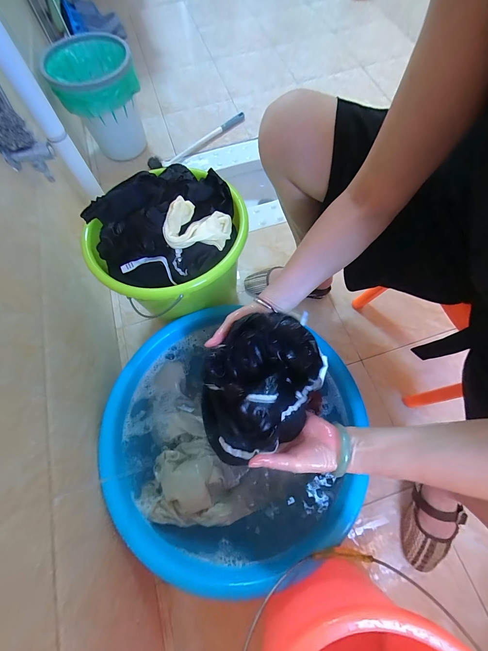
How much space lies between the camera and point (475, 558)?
0.557 metres

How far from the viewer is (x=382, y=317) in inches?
30.22

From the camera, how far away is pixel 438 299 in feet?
1.626

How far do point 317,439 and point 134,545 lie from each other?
1.186 ft

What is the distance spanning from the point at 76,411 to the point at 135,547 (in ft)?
0.816

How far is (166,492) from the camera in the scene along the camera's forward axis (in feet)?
1.562

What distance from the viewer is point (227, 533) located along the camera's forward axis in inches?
18.87

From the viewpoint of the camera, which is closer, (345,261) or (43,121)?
(345,261)

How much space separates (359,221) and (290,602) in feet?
1.890

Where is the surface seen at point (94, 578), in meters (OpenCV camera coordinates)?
(-0.225, 0.380, 0.406)

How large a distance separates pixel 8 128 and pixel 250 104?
0.987 metres

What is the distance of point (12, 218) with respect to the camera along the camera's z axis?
477 mm

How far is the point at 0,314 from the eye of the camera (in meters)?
0.377

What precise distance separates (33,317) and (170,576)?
47.4 centimetres

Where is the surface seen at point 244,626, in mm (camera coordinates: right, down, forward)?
(0, 572, 514)

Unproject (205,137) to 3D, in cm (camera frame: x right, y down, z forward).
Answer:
(-15.4, -75.3, 107.9)

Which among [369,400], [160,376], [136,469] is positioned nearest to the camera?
[136,469]

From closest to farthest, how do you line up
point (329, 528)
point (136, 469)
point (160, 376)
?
point (329, 528) < point (136, 469) < point (160, 376)

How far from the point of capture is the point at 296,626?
389 mm

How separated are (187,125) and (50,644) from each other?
1.455m

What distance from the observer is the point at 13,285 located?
42.5 centimetres

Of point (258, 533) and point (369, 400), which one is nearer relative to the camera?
point (258, 533)

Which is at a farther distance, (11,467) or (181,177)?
(181,177)
